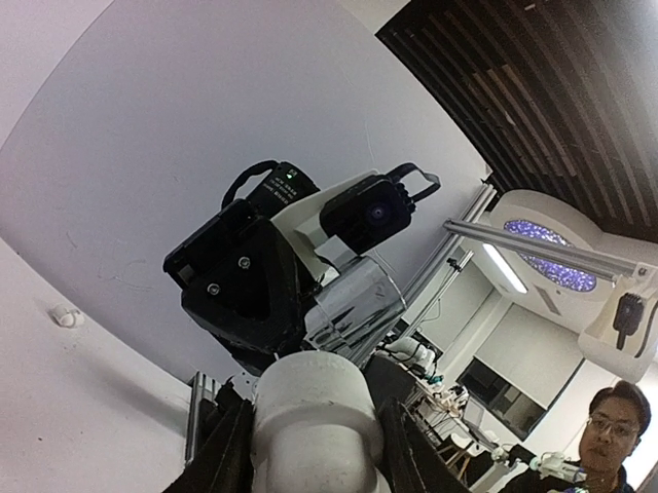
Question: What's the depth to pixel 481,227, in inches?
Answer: About 30.3 in.

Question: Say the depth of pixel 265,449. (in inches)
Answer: About 3.0 in.

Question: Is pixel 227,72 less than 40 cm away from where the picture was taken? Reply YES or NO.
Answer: NO.

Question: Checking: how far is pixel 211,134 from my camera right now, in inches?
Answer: About 28.3 in.

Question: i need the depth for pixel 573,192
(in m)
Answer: About 2.210 m.

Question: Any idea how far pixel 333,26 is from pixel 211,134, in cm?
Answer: About 38.8 cm.

